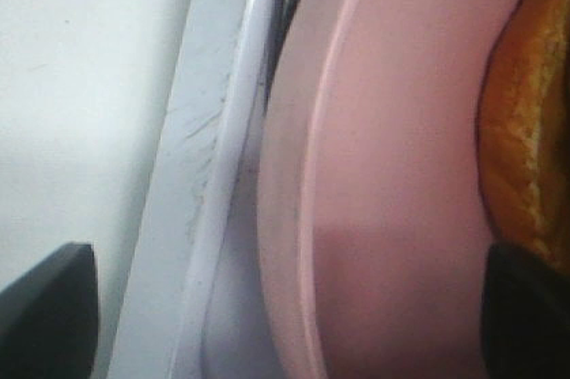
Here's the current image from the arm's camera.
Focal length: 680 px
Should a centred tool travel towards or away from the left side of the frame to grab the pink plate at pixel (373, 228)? away from
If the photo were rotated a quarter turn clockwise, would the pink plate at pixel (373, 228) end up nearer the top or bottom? bottom
